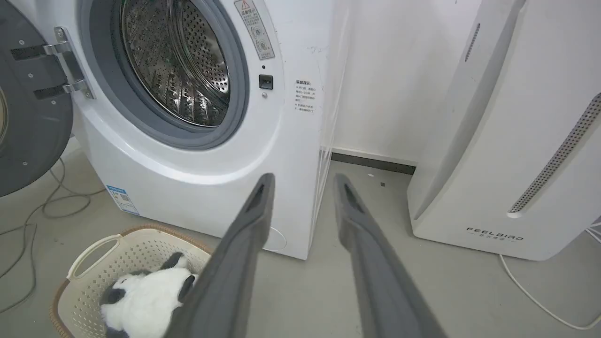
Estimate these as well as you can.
Tell me if the spot at pixel x=485, y=237 is farther away than the spot at pixel x=155, y=302. Yes.
Tell me if the plush toy at x=142, y=300 is farther away than the spot at pixel x=143, y=145. No.
Tell me if the spot at pixel x=64, y=35 is farther away than the spot at pixel x=349, y=44. No.
Tell me if the spot at pixel x=117, y=60 is farther away than the spot at pixel x=311, y=14. Yes.
From the plush toy at x=142, y=300, how far is the spot at pixel x=311, y=14, in meters? 0.562 m.
